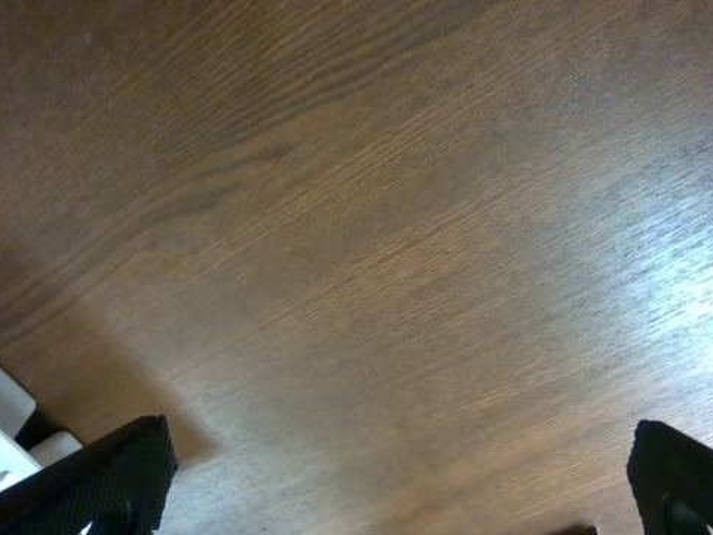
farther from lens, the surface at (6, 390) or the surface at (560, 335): the surface at (6, 390)
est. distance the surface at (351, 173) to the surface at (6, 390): 27 cm
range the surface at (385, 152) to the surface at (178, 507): 31 cm
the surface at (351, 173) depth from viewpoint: 25 cm
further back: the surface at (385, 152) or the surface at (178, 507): the surface at (178, 507)
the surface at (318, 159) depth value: 25 cm
